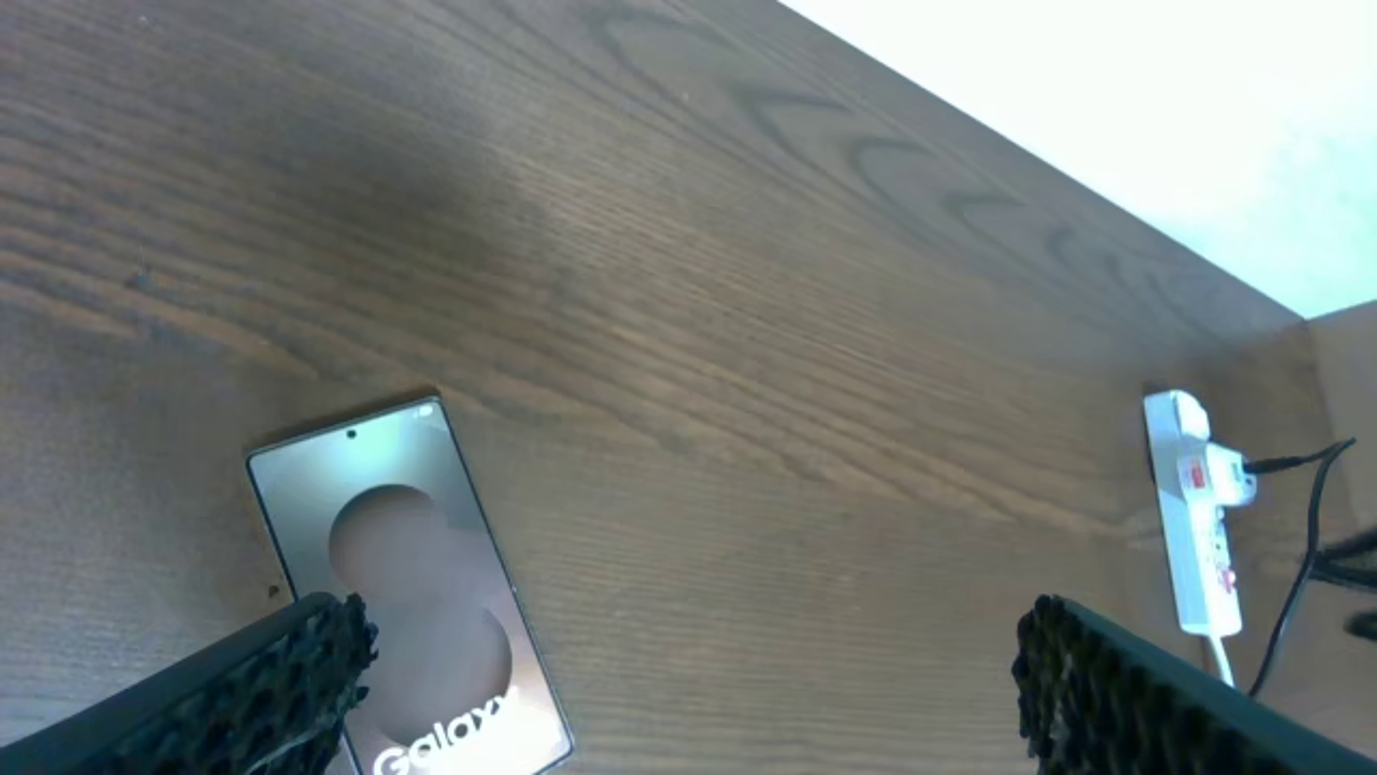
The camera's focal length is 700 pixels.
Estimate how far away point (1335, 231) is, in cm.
73.4
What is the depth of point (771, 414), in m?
0.407
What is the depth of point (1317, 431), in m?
0.844
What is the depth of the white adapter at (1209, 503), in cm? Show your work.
Physical size ≈ 20.2 cm
Endpoints: (1191, 396), (1231, 633)
Size in pixels = √((1231 - 1191)² + (633 - 396)²) = 240 px
Depth = focal length × physical size / size in pixels = 700 × 20.2 / 240 = 58.9 cm
